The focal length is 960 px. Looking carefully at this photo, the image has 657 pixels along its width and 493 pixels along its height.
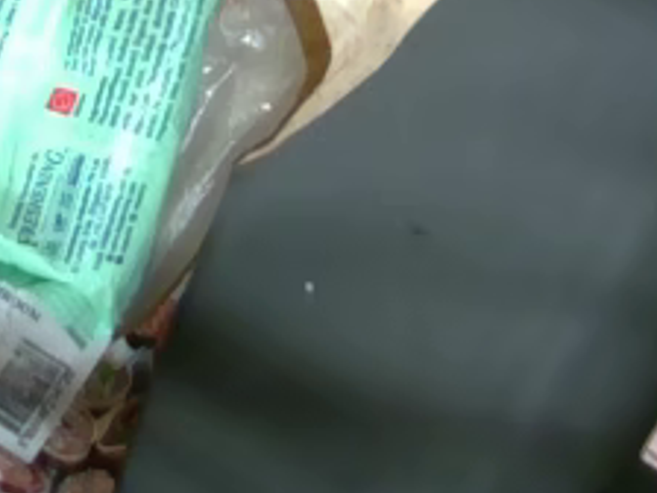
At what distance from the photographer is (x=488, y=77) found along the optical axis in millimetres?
238

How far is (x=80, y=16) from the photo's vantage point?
18.1cm

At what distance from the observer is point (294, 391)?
242 millimetres

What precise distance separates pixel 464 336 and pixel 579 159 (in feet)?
0.159

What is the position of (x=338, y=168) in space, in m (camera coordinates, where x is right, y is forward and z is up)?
(0.001, 0.239, 0.019)

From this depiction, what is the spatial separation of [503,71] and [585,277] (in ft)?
0.168

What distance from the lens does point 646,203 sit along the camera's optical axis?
23.9cm

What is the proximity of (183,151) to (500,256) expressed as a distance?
0.273 feet

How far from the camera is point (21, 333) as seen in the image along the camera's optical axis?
0.677 ft

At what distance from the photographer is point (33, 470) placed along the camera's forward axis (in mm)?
222

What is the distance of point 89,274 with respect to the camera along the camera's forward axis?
7.29 inches

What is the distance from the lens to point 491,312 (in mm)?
241

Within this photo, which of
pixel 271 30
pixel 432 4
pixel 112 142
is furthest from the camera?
pixel 432 4

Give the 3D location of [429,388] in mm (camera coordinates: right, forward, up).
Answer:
(22, 241, -34)

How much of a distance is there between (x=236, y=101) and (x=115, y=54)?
1.37 inches

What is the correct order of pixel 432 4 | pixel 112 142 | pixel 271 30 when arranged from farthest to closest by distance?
pixel 432 4 > pixel 271 30 > pixel 112 142

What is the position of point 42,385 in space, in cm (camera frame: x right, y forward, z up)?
(-6.4, 21.0, -3.2)

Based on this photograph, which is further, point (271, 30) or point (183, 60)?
point (271, 30)

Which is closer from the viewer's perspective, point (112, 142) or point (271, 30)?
point (112, 142)

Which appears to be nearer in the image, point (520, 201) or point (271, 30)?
point (271, 30)

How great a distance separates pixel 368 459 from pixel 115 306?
0.267 ft

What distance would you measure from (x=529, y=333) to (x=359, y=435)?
0.152 feet

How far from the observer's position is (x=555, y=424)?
243mm
